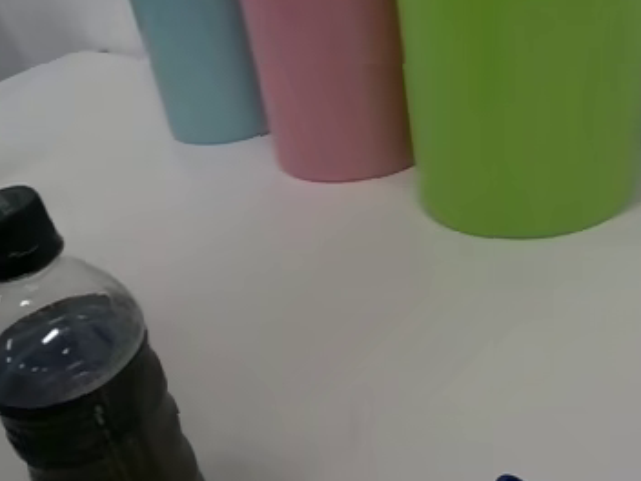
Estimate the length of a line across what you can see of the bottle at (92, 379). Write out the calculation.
Actual size ≈ 6.2 cm
Edge pixels: (4, 424), (152, 349)
Size in the image = √((152 - 4)² + (424 - 349)²) = 166 px
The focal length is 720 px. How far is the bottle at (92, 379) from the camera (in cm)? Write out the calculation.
Distance from the camera = focal length × actual size / size in the image = 720 × 6.2 / 166 = 26.9 cm
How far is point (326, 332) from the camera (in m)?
0.444
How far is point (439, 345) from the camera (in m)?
0.412
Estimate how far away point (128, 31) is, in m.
1.048
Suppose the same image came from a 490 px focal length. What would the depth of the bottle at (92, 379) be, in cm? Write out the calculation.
Distance from the camera = focal length × actual size / size in the image = 490 × 6.2 / 166 = 18.3 cm
